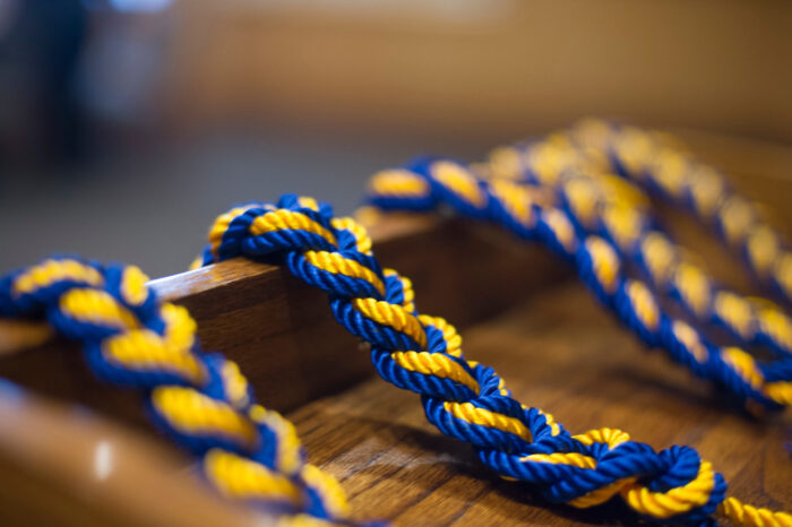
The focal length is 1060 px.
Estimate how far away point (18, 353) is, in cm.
12.6
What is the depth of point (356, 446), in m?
0.15
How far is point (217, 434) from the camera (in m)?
0.12
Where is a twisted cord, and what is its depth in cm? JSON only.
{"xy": [447, 365], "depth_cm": 14.2}
